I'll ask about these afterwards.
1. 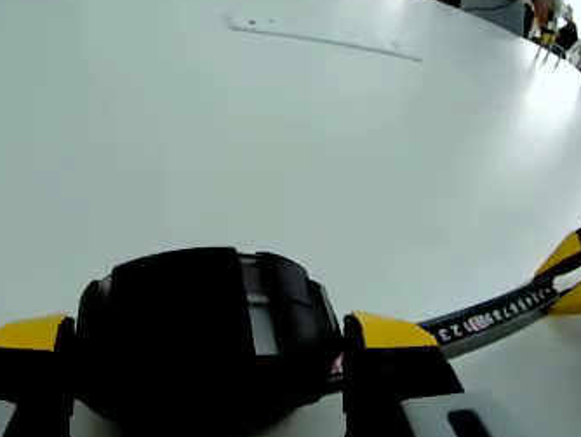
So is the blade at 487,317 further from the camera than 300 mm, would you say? No
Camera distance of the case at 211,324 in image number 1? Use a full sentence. The case at 211,324 in image number 1 lies at roughly 85 mm from the camera.
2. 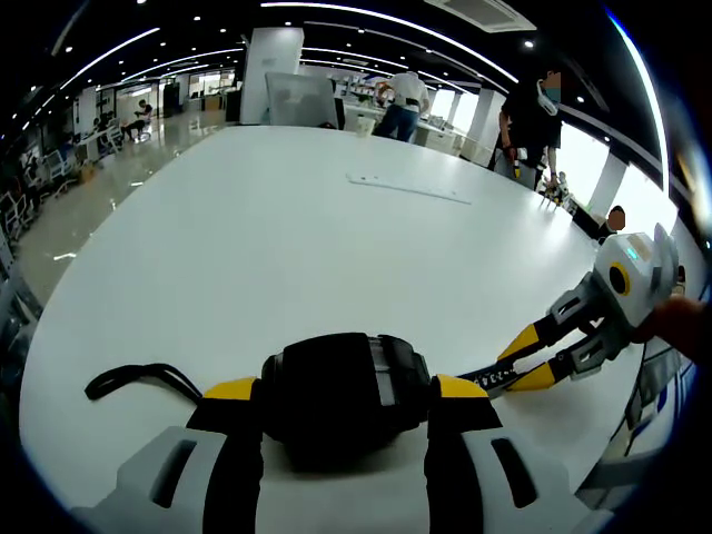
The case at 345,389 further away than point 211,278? No
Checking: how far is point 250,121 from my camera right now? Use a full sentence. Point 250,121 is at a depth of 3826 mm.
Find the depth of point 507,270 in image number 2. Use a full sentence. Looking through the camera, point 507,270 in image number 2 is about 320 mm away.
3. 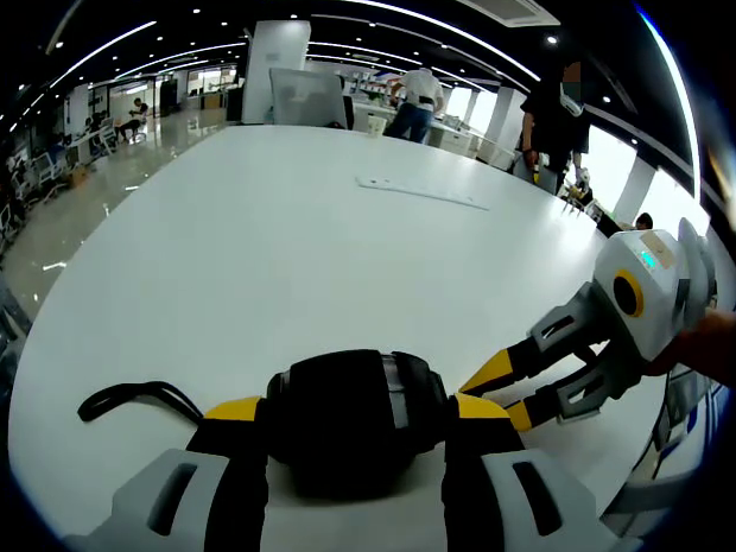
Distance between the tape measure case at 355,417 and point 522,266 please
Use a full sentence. Measured in 3D, the distance from the tape measure case at 355,417 to point 522,266 is 388 mm.
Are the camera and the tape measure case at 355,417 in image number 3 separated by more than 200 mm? No
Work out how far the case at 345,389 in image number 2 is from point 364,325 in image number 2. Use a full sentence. The case at 345,389 in image number 2 and point 364,325 in image number 2 are 127 mm apart.
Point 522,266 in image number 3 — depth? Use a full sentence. The camera is separated from point 522,266 in image number 3 by 356 mm.
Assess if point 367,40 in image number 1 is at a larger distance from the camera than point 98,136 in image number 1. Yes
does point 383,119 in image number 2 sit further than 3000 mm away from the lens No
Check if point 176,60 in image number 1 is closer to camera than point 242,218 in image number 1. No
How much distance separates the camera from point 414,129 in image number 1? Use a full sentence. Point 414,129 in image number 1 has a depth from the camera of 349 mm.
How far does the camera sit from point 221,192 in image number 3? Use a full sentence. From the lens, point 221,192 in image number 3 is about 336 mm away.
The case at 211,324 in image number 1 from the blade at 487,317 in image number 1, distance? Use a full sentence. In the real scene, the case at 211,324 in image number 1 and the blade at 487,317 in image number 1 are separated by 195 mm, point to point.
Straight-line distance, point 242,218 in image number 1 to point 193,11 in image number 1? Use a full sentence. The distance of point 242,218 in image number 1 from point 193,11 in image number 1 is about 347 mm.
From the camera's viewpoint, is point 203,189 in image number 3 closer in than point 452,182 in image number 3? Yes
